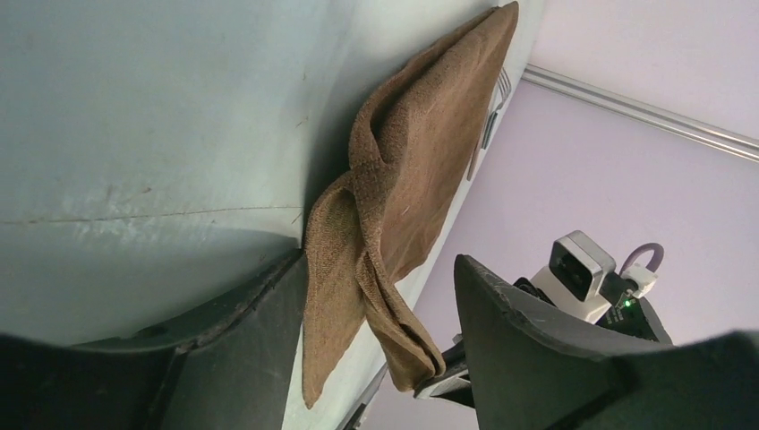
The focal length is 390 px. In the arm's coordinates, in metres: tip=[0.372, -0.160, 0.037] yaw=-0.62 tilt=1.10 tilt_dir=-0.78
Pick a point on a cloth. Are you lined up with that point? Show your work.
Cloth: pixel (380, 210)
Going straight down, the gripper lands at: (331, 240)
Offset right in the image ~ 0.009 m
Offset up in the image ~ 0.022 m
Image right, in the arm's axes = (cos(yaw), sin(yaw)) = (cos(-0.62), sin(-0.62)) = (0.814, -0.581)
Image up, in the arm's axes = (-sin(yaw), cos(yaw)) = (0.581, 0.814)
Move = offset right * image right + offset up * image up = 0.009 * (0.814, -0.581) + 0.022 * (0.581, 0.814) = (0.020, 0.013) m
New position = tip + move = (0.372, -0.160) + (0.020, 0.013) = (0.392, -0.147) m
Distance to move = sqrt(0.020**2 + 0.013**2) = 0.024 m
Lined up (within 0.02 m)? 0.024 >= 0.02, so no
